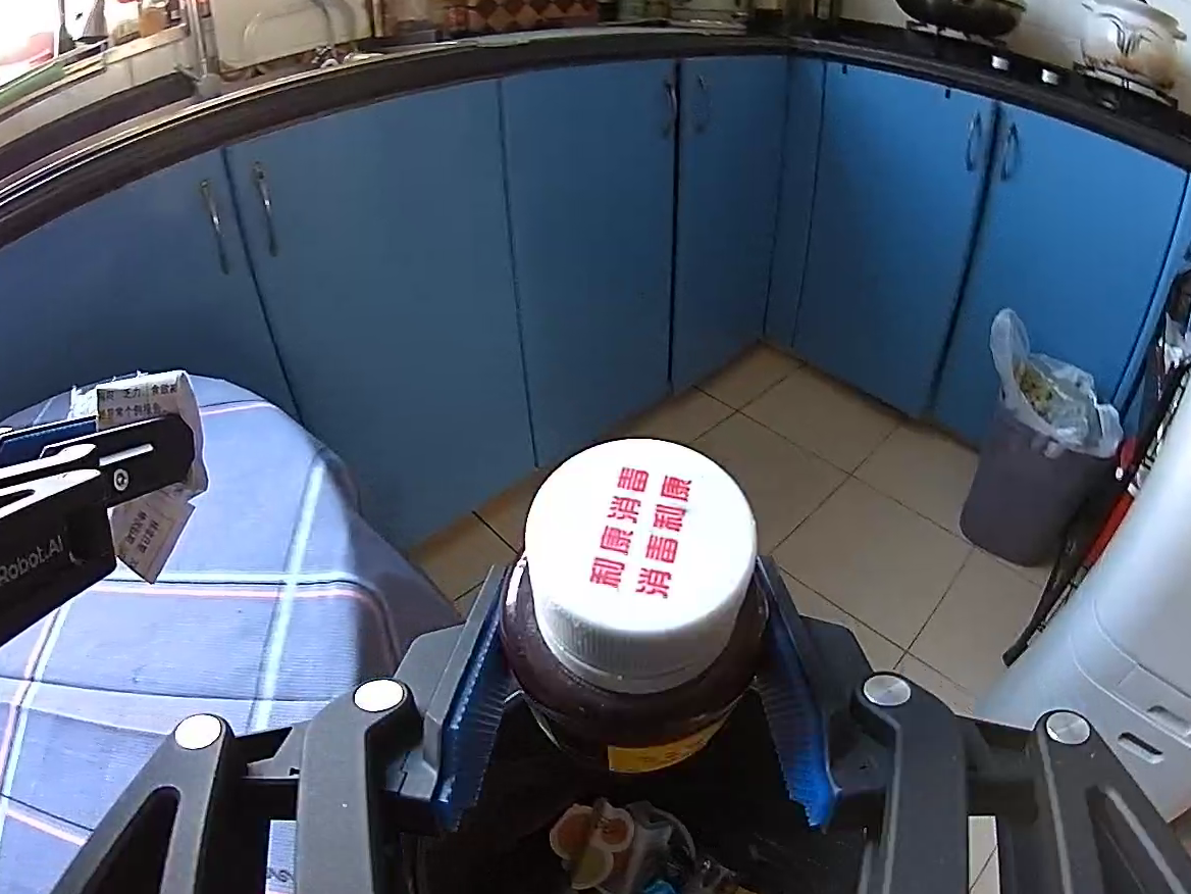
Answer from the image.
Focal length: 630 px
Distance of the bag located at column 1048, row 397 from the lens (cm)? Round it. ~90 centimetres
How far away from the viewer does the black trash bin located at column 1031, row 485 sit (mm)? ~910 millimetres
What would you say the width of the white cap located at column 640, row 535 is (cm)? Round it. ~3 centimetres
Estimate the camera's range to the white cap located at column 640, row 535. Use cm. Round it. ~8 centimetres
